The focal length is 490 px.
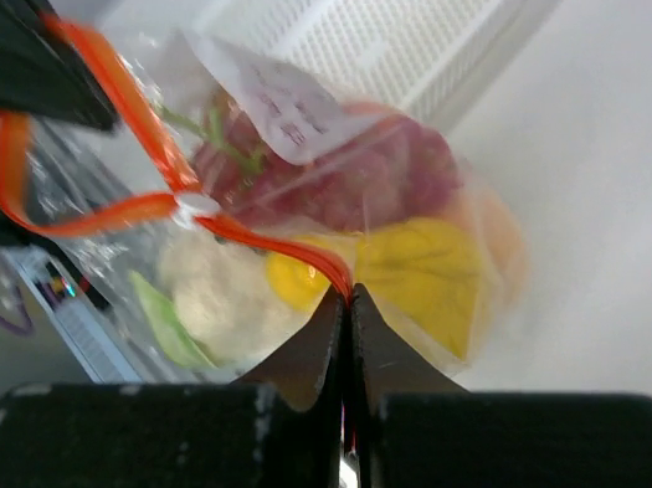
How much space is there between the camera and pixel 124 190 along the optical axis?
549mm

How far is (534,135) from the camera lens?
0.447 meters

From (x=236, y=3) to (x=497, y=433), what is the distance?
2.213 ft

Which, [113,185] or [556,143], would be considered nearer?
[556,143]

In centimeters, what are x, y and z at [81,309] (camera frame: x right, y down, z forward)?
(-25.2, 6.8, 50.8)

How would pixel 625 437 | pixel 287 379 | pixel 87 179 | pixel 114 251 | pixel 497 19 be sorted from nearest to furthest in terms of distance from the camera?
pixel 625 437 → pixel 287 379 → pixel 497 19 → pixel 114 251 → pixel 87 179

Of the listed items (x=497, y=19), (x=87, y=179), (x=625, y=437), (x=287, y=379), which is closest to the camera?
(x=625, y=437)

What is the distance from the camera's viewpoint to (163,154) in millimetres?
191

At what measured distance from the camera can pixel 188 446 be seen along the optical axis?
0.036 meters

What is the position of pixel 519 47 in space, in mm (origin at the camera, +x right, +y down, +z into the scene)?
(194, -196, 483)

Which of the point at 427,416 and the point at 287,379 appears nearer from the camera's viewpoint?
the point at 427,416

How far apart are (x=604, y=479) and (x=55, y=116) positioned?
0.231 metres

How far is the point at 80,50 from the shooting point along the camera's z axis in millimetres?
192

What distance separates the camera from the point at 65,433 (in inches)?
1.34

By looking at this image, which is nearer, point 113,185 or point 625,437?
point 625,437

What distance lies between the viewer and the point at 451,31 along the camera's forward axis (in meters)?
0.508

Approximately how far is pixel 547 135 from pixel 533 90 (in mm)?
53

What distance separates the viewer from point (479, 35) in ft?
1.380

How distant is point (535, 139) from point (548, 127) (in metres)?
0.017

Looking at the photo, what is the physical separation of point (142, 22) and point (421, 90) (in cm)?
44.5

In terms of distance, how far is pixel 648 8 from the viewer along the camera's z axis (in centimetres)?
45.8

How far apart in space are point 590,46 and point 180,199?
447 millimetres

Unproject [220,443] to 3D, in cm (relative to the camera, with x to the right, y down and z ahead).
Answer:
(-0.9, 1.6, 3.9)
